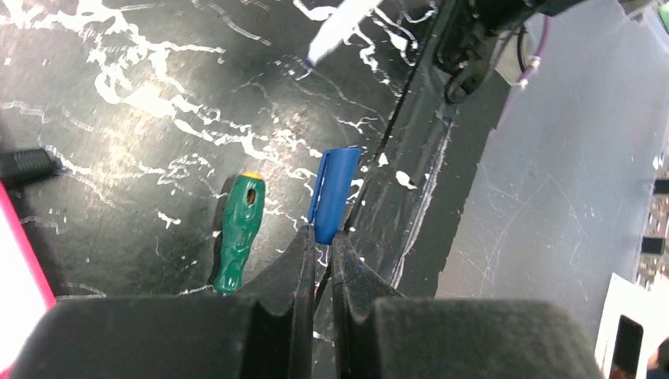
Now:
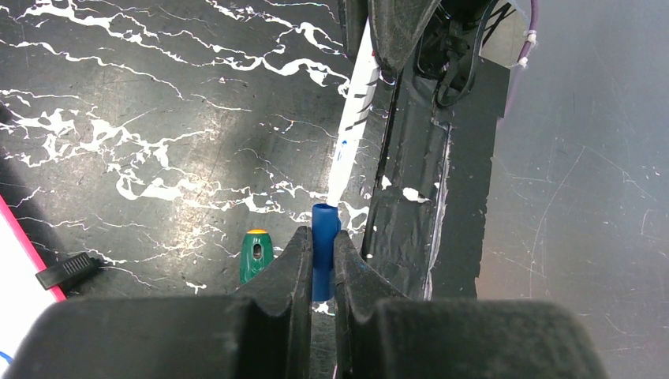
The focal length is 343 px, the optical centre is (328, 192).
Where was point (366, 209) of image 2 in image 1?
[360, 182]
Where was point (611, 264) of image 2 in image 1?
[544, 283]
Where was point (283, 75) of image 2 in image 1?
[310, 18]
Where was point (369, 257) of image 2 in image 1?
[352, 230]
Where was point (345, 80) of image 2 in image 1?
[369, 45]
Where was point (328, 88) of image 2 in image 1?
[351, 48]
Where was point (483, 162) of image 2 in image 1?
[470, 165]
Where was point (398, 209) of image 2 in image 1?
[387, 190]
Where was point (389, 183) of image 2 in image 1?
[386, 162]
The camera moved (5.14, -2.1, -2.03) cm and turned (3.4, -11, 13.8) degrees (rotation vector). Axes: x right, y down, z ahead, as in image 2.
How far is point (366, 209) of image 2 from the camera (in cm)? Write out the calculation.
Same point in image 1: (360, 182)
Lens distortion: small
Without the rotation = (360, 182) rotated by (-3.4, 11, -13.8) degrees = (427, 187)
Disparity in x = 427 - 366 = 61 px
Pixels from centre = 427 - 328 = 99 px
Depth = (focal length · move right - pixels from centre · move ahead) / disparity = (343 · 5.14 - 99 · (-2.03)) / 61 = (1763.02 - (-200.97)) / 61 = 1963.99 / 61 = 32.2 cm
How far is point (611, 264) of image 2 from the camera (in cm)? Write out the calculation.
Same point in image 1: (544, 283)
Lens distortion: small
Without the rotation = (544, 283) rotated by (-3.4, 11, -13.8) degrees = (676, 249)
Disparity in x = 676 - 611 = 65 px
Pixels from centre = 676 - 328 = 348 px
Depth = (focal length · move right - pixels from centre · move ahead) / disparity = (343 · 5.14 - 348 · (-2.03)) / 65 = (1763.02 - (-706.44)) / 65 = 2469.46 / 65 = 38.0 cm
